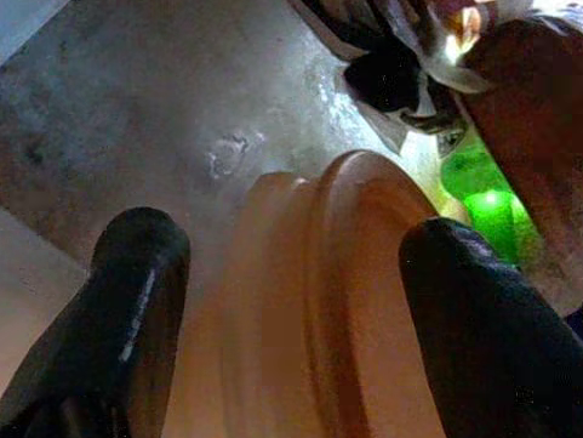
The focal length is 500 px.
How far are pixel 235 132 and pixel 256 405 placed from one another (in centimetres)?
10.1

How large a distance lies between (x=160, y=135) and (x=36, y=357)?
0.09 metres

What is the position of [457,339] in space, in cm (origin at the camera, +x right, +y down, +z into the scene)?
(2.5, 1.8, 7.7)

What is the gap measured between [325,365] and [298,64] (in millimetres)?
148

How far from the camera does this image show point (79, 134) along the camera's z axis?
0.12 metres

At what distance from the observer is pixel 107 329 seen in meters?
0.06

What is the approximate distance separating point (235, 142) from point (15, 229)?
0.288 ft

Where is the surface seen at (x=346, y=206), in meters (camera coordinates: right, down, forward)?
(0.013, -0.003, 0.117)

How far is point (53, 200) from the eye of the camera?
10.6 centimetres

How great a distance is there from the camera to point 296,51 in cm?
20.6

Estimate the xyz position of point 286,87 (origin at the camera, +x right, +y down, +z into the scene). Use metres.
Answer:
(-0.002, -0.054, 0.200)

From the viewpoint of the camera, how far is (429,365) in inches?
3.63

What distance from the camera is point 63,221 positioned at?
4.21 inches

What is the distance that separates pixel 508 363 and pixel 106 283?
0.06 metres

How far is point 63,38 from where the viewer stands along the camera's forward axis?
0.385 feet

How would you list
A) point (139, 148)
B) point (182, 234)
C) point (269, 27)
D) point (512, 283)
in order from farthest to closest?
point (269, 27) > point (139, 148) > point (182, 234) > point (512, 283)

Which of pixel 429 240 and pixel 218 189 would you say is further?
pixel 218 189

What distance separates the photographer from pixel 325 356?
0.09 m

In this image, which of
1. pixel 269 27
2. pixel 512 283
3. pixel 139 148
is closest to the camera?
pixel 512 283

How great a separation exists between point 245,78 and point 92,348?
5.48 inches

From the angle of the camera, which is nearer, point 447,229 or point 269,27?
point 447,229

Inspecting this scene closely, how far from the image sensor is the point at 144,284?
0.237 ft
